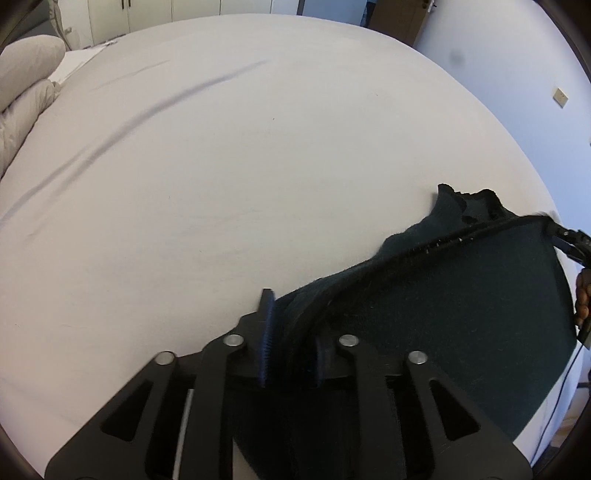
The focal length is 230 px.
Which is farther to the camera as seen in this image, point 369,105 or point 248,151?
point 369,105

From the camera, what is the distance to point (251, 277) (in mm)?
134

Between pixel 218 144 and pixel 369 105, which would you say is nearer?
pixel 218 144

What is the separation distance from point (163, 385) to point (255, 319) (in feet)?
0.15

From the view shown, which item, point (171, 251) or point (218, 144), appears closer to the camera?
point (171, 251)

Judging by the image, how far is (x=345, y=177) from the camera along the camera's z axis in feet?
0.59

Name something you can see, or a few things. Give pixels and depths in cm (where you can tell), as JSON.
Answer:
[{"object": "puffy pale duvet", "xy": [26, 85]}, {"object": "white bed", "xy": [258, 166], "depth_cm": 17.6}]

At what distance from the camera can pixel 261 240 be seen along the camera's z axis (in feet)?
0.48

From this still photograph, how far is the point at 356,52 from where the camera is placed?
0.41 meters

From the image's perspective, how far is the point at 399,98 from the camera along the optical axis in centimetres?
28.7

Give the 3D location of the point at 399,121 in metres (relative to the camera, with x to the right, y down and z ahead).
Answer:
(0.144, -0.160, 0.246)

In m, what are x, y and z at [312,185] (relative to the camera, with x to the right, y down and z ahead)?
(0.017, -0.044, 0.172)

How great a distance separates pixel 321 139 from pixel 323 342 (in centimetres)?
18.5

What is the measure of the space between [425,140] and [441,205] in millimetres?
124

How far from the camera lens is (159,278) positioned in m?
0.13

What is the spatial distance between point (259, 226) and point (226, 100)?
0.18m

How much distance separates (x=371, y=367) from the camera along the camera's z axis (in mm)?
60

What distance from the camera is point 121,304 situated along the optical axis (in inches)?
4.47
